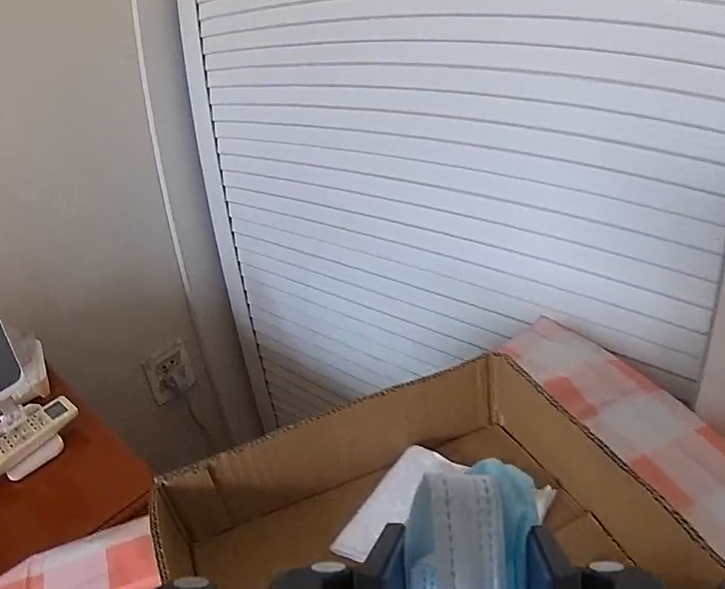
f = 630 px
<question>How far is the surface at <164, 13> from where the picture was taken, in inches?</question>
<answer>32.1 inches</answer>
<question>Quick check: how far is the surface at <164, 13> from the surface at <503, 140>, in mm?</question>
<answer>565 millimeters</answer>
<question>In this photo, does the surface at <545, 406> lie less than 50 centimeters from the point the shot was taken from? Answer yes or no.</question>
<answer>yes</answer>
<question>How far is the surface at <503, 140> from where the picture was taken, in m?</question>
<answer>0.547 meters</answer>
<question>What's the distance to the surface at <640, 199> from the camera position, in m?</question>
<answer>0.469 meters</answer>
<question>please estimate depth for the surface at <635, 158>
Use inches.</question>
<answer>18.1 inches</answer>
